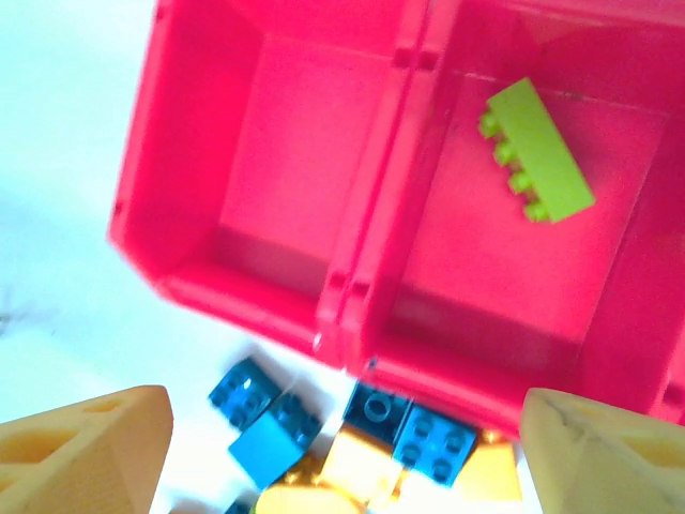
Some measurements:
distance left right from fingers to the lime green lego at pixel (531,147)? right 8.3 cm
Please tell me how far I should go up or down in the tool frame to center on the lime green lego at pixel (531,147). up 3.2 cm
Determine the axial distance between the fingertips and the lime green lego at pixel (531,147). approx. 12.3 cm
